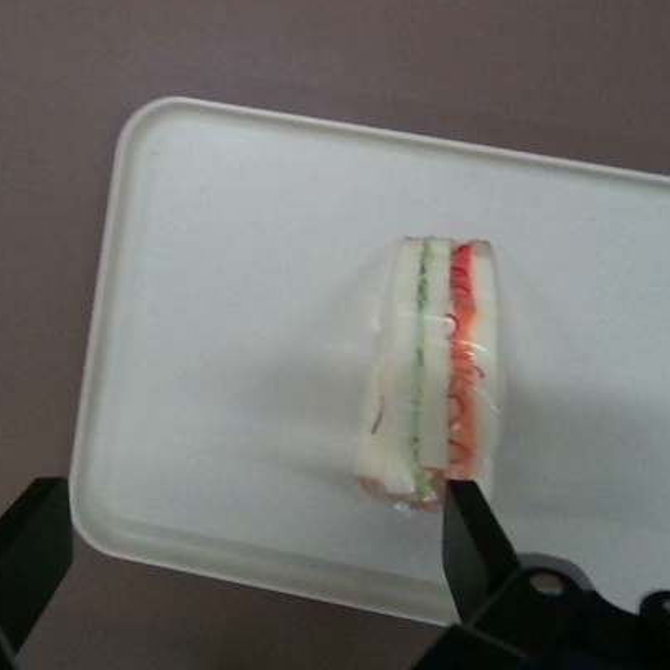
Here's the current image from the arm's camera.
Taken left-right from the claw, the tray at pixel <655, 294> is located 201 mm to the right.
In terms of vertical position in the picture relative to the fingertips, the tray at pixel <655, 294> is further up.
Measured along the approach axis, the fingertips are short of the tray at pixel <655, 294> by 186 mm.
